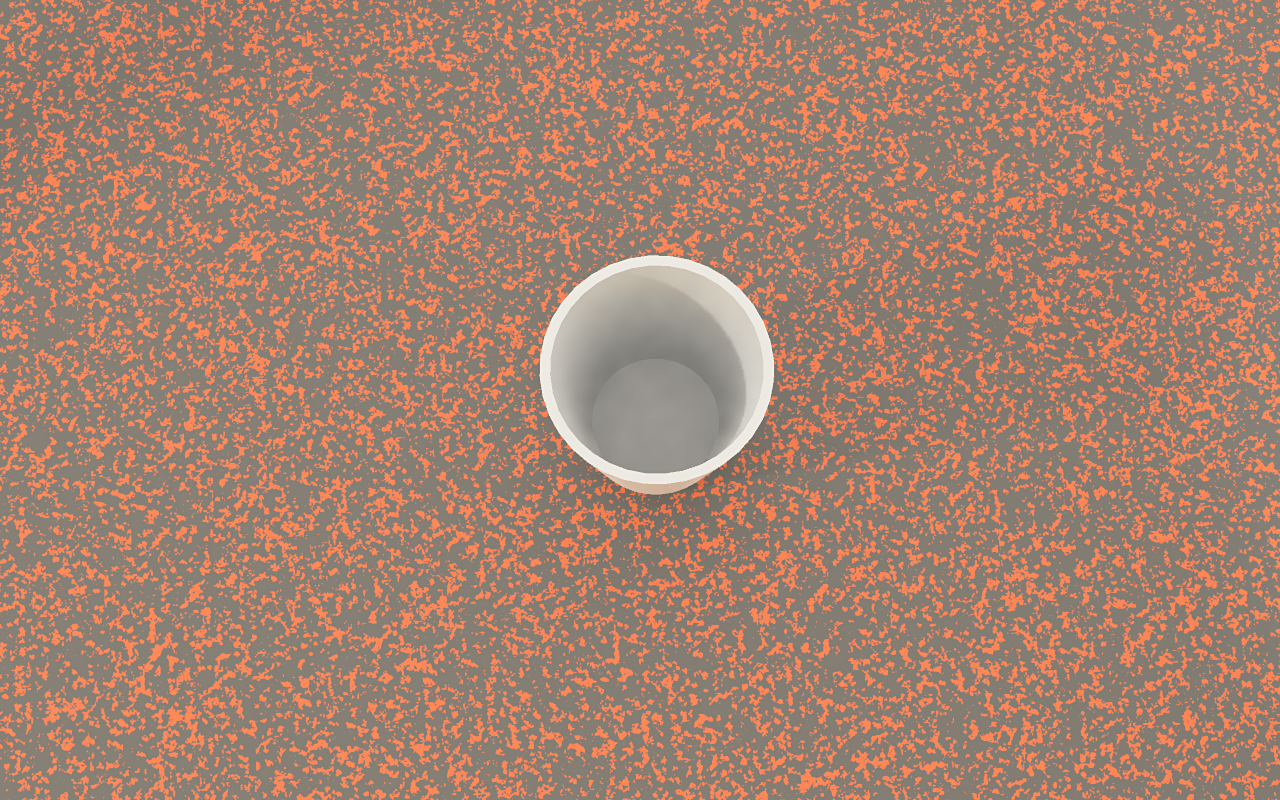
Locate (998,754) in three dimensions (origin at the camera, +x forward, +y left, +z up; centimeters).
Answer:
(64.3, -11.3, -11.1)

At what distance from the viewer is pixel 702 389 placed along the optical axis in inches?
26.12

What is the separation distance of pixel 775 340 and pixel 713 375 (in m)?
0.031

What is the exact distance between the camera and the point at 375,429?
0.665m

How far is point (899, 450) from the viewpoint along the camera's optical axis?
2.176ft

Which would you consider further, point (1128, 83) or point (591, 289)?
point (1128, 83)

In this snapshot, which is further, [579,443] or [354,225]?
[354,225]

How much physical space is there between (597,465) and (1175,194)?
23.2cm

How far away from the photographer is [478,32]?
2.275 ft

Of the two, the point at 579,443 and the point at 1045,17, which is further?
the point at 1045,17

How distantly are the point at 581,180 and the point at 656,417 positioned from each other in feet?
0.280

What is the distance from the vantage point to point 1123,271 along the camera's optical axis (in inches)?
26.59

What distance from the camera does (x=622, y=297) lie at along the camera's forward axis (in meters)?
0.611

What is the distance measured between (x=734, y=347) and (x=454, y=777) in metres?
0.162

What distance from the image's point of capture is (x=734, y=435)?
60.4cm

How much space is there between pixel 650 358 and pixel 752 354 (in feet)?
0.235

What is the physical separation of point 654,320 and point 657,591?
0.290 feet

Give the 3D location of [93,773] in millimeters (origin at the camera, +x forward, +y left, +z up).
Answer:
(643, 172, -117)

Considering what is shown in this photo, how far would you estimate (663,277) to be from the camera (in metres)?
0.601

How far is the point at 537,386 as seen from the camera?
0.668 metres

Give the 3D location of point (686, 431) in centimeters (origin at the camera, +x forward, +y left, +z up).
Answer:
(66.1, -1.5, -1.0)
